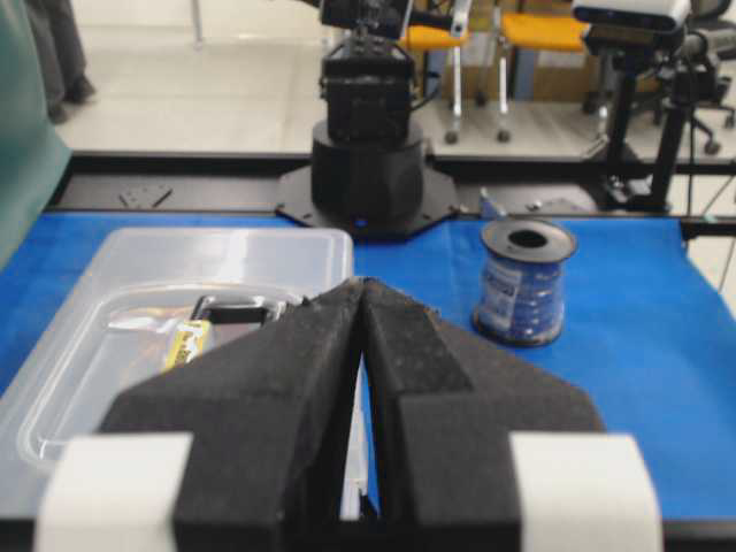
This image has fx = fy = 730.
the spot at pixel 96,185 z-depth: 88cm
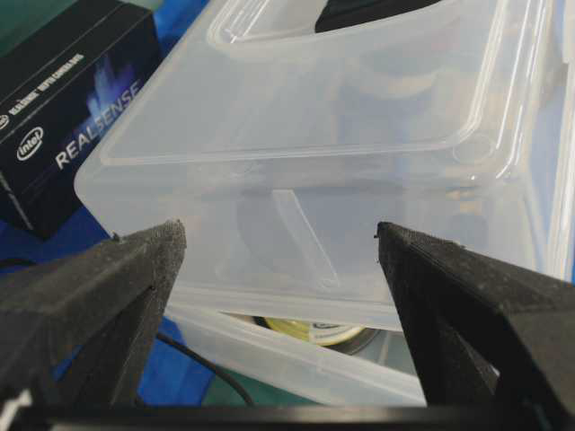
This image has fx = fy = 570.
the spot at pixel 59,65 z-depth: 34cm
